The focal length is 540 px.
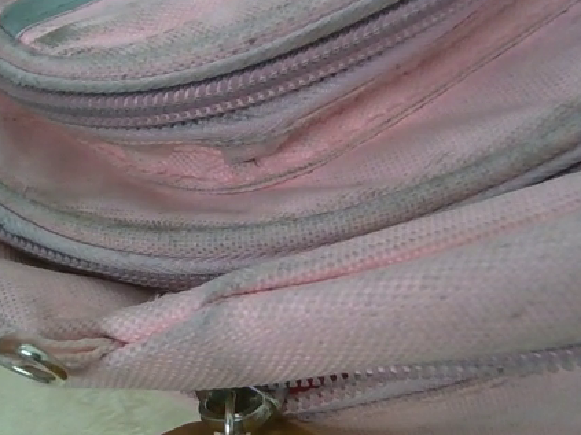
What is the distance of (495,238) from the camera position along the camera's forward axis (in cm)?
8.2

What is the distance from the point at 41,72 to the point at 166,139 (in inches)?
1.16

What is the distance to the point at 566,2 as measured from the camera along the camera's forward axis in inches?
4.27

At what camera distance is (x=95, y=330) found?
8.7 centimetres

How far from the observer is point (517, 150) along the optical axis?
99mm

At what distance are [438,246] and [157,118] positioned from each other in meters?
0.05

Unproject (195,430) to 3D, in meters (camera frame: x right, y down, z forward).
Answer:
(-0.015, 0.034, 0.083)

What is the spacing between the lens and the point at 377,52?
3.84 inches

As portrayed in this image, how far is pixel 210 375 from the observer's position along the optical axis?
0.261 ft

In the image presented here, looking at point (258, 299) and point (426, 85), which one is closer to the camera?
point (258, 299)

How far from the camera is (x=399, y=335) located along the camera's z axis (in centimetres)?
7.6

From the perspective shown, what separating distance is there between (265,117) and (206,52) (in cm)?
1.6

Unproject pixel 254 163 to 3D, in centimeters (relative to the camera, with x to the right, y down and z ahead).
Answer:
(-0.7, -1.0, 10.3)

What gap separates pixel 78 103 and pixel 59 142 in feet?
0.06

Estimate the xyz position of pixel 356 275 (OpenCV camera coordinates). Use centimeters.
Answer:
(1.0, 0.9, 8.2)

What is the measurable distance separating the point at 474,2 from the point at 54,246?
0.09 m

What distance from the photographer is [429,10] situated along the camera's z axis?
97 mm

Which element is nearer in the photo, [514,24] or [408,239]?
[408,239]

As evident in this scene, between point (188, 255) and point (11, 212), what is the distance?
3.8 centimetres

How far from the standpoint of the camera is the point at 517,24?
0.11 meters

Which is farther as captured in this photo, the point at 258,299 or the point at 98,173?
the point at 98,173
